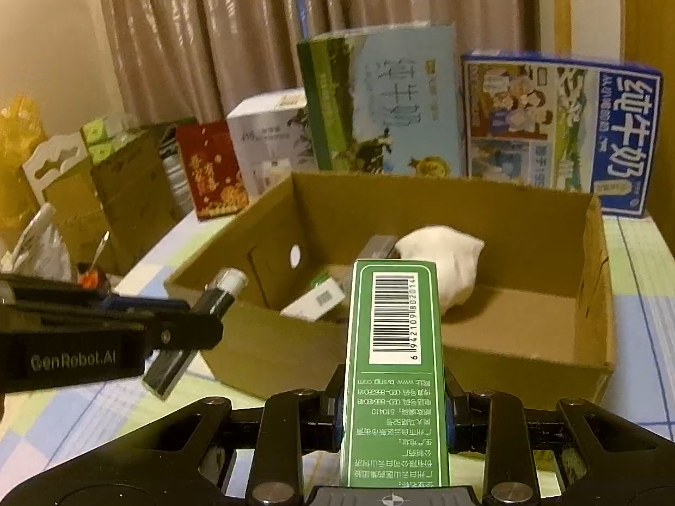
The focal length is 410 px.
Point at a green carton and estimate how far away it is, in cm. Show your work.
Location: (393, 369)
Endpoints: (347, 372), (443, 372)
Size in pixels = 443 - 347 = 96 px
Actual size ~ 2.6 cm
Depth = focal length * actual size / size in pixels = 410 * 2.6 / 96 = 11.1 cm
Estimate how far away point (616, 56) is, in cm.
51.4
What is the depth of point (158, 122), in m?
1.618
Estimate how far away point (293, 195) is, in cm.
46.2
